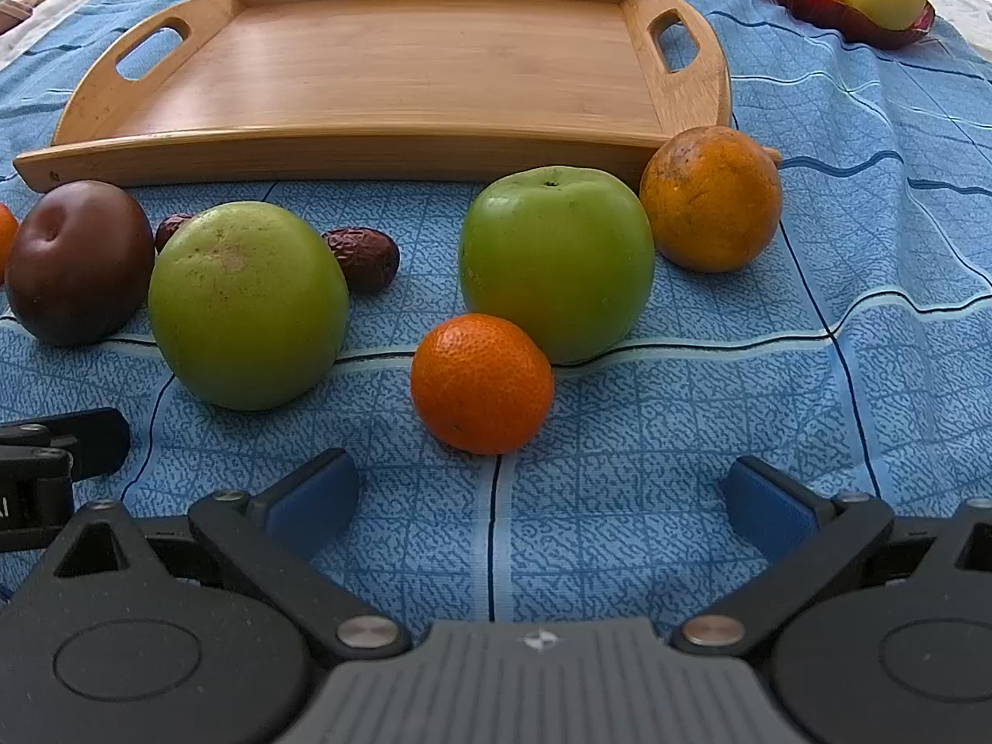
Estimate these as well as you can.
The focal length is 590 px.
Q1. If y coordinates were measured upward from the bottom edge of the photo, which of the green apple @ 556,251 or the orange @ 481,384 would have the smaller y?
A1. The orange.

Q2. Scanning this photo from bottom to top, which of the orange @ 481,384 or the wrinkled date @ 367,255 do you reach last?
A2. The wrinkled date.

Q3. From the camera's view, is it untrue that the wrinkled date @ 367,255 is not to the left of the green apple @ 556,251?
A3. Yes.

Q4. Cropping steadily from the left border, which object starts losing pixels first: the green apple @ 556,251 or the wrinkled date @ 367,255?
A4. The wrinkled date.

